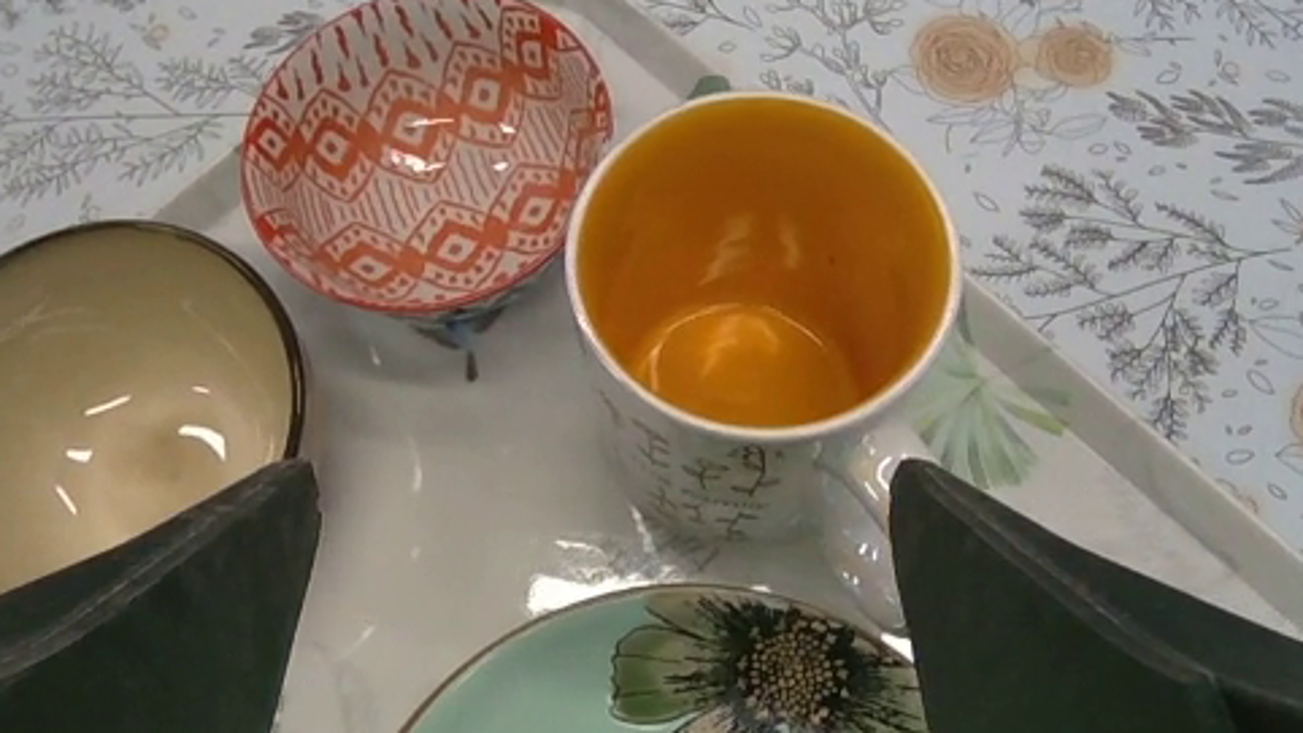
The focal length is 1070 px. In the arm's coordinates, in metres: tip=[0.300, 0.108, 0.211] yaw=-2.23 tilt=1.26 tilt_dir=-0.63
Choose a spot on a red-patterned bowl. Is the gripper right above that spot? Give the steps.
Red-patterned bowl: pixel (425, 142)
Where the gripper would land: (652, 637)
Error right in the picture ≈ -0.081 m
Error up in the picture ≈ 0.173 m
Picture right, in the arm's axes = (cos(yaw), sin(yaw)) = (cos(-2.23), sin(-2.23)) = (-0.612, -0.790)
Picture up, in the arm's axes = (-sin(yaw), cos(yaw)) = (0.790, -0.612)
Move = error right × picture right + error up × picture up = -0.081 × (-0.612, -0.790) + 0.173 × (0.790, -0.612) = (0.186, -0.042) m
New position = tip + move = (0.300, 0.108) + (0.186, -0.042) = (0.486, 0.066) m
Distance to move = √(0.186² + (-0.042)²) = 0.191 m
Lined up (within 0.02 m)? 0.191 ≥ 0.02, so no
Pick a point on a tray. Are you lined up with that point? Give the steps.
Tray: pixel (479, 515)
Where the gripper would land: (652, 637)
Error right in the picture ≈ -0.057 m
Error up in the picture ≈ 0.041 m
Picture right, in the arm's axes = (cos(yaw), sin(yaw)) = (cos(-2.23), sin(-2.23)) = (-0.612, -0.790)
Picture up, in the arm's axes = (-sin(yaw), cos(yaw)) = (0.790, -0.612)
Move = error right × picture right + error up × picture up = -0.057 × (-0.612, -0.790) + 0.041 × (0.790, -0.612) = (0.067, 0.020) m
New position = tip + move = (0.300, 0.108) + (0.067, 0.020) = (0.367, 0.128) m
Distance to move = √(0.067² + 0.020²) = 0.070 m
Lined up (within 0.02 m)? 0.070 ≥ 0.02, so no
